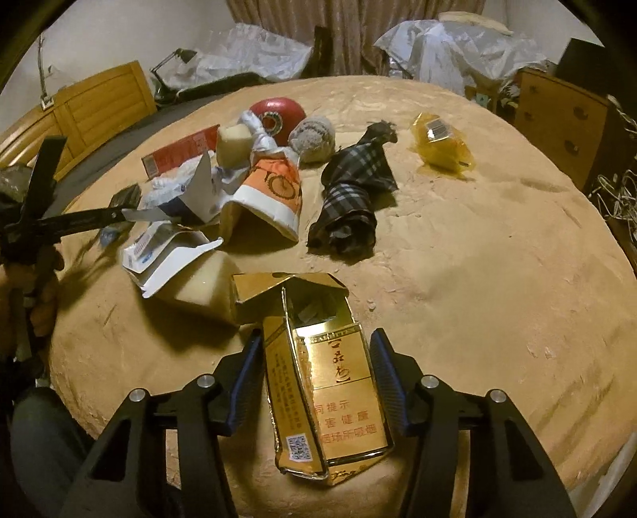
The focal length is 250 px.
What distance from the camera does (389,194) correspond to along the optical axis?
0.634 ft

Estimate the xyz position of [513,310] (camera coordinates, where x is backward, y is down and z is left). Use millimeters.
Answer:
(-112, 25, -119)

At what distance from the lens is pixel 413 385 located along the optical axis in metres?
0.07

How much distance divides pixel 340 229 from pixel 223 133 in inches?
5.77

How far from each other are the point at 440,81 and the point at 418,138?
1.70 metres

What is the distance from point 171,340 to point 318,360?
8.5 cm

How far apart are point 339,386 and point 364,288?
62 millimetres

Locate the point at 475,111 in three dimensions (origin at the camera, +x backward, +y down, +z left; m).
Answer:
(-0.470, -0.442, -0.439)

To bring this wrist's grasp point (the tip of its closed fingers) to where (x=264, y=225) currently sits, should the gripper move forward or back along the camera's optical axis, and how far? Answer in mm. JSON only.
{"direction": "forward", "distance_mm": 49}

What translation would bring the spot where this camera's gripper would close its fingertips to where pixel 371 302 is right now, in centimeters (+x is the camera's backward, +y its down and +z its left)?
(-0.2, -1.9, -2.8)

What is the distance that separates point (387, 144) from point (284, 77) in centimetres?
178.4

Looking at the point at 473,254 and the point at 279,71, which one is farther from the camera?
the point at 279,71

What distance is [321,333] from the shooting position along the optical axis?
107mm

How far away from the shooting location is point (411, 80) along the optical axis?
0.88 metres

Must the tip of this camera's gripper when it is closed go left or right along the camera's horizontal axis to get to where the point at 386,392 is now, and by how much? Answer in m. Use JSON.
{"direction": "right", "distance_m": 0.024}

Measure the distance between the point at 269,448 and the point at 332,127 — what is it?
0.26 m

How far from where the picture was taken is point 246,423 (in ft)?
0.29

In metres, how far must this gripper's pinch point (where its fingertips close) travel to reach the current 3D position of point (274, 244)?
0.07

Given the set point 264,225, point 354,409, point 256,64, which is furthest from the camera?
point 256,64

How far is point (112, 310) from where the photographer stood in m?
0.13

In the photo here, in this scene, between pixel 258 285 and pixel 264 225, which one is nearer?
pixel 258 285

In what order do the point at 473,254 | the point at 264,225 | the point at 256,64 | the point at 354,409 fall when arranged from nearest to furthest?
the point at 354,409 < the point at 473,254 < the point at 264,225 < the point at 256,64

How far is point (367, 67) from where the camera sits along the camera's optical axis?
5.569ft

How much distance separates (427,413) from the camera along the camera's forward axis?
0.200 feet

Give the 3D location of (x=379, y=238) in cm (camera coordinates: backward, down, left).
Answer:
(-16.0, -2.1, -4.1)

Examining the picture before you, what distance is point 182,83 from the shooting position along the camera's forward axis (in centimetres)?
122.5

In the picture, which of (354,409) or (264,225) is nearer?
(354,409)
